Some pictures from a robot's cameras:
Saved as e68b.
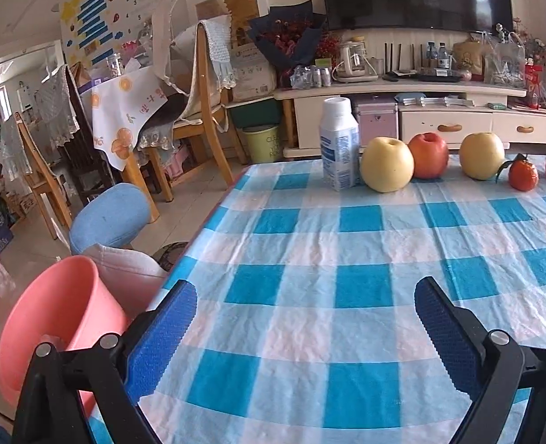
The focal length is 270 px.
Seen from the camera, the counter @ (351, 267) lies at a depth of 0.277 m.
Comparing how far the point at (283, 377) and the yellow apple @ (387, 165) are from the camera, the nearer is the point at (283, 377).
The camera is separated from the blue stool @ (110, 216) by 0.570 m.
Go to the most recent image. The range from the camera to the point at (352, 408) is 0.160 m.
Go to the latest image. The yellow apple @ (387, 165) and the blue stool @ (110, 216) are 0.592 m apart.
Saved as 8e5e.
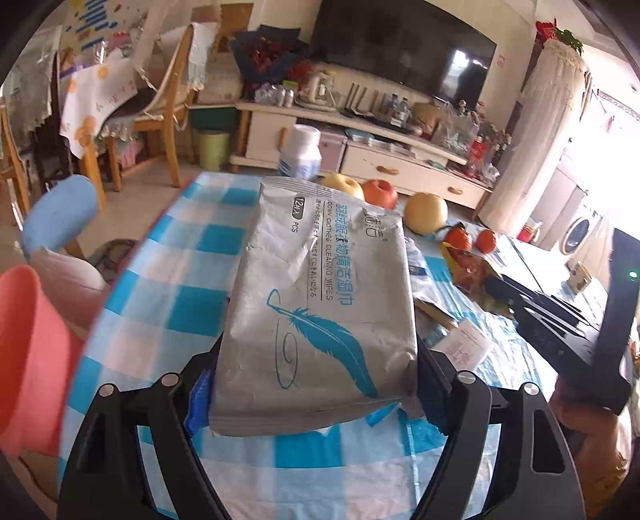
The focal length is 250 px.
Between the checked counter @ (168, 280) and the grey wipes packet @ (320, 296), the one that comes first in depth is the grey wipes packet.
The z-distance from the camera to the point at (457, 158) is 1.329 m.
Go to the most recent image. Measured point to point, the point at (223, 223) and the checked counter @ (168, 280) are 0.122 m apart.
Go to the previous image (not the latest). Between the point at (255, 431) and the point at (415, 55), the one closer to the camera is the point at (255, 431).
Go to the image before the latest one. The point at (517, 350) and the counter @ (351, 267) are 0.228 m apart.
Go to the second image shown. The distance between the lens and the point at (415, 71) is 1.135 m.
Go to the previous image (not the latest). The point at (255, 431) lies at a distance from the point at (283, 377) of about 0.052 m.
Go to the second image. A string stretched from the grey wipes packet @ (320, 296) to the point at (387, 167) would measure 1.448 m.
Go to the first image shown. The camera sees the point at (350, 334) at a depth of 0.214 m.
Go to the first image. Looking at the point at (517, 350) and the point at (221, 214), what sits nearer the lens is the point at (517, 350).
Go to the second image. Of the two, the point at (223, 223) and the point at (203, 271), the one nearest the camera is the point at (203, 271).
